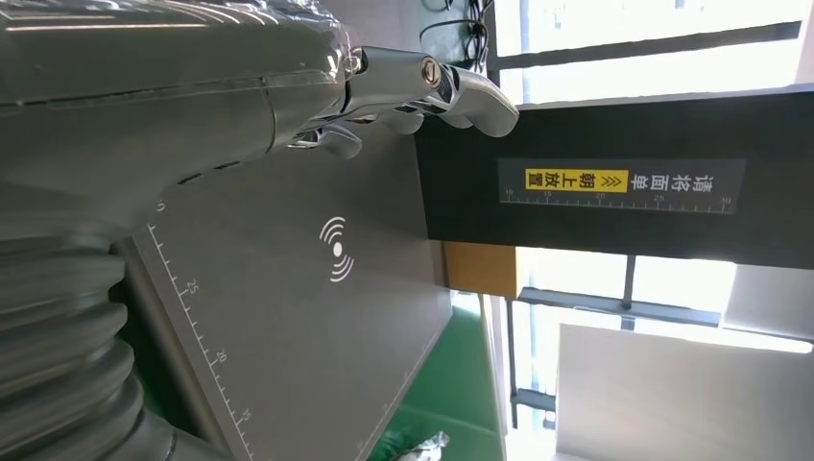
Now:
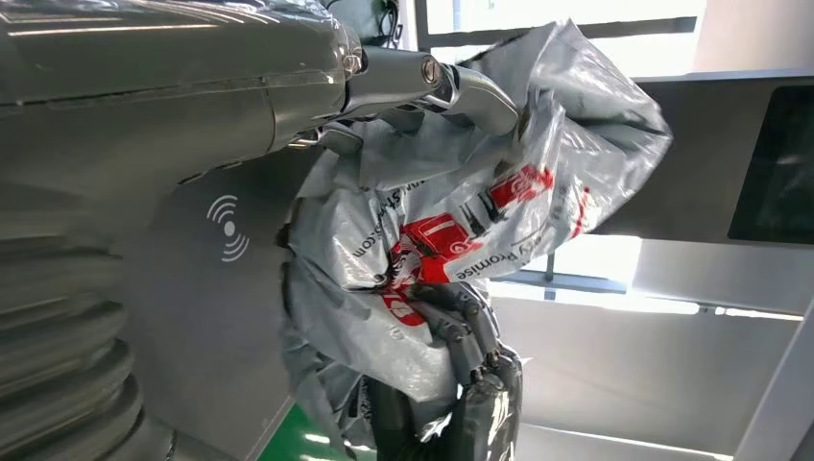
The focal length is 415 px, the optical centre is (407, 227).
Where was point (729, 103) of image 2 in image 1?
out of view
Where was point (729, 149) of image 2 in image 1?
out of view
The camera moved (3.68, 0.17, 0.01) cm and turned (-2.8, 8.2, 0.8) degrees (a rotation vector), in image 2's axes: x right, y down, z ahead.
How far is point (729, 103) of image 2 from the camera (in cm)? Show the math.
In image 1: out of view, so can't triangulate
Depth ≈ 32.4 cm
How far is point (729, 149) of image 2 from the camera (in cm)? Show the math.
In image 1: out of view, so can't triangulate
Depth ≈ 33.6 cm
